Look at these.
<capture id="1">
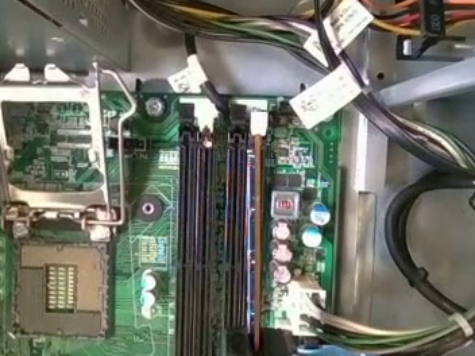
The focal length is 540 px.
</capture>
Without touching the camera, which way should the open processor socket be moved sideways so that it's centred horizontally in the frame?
Right
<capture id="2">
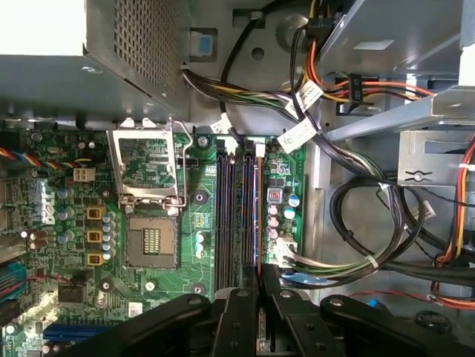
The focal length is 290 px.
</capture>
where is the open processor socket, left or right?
Left
